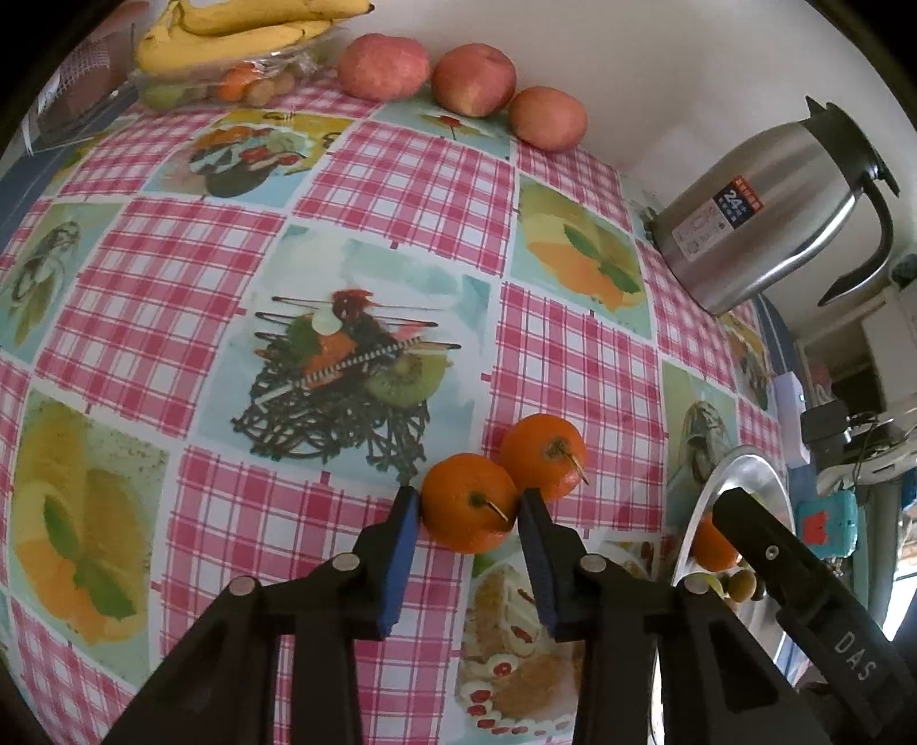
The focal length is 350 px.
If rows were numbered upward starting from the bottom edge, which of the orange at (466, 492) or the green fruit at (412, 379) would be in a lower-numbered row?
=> the orange
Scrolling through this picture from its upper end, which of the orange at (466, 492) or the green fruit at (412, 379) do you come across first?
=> the green fruit
